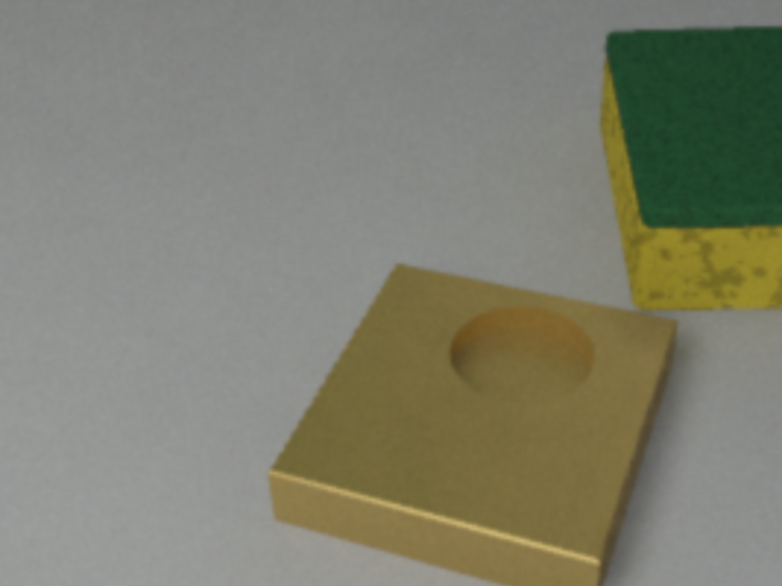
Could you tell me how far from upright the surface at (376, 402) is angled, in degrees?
90
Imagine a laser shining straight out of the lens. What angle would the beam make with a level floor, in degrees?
39
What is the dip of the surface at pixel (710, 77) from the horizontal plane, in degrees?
0
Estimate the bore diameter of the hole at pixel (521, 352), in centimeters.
3
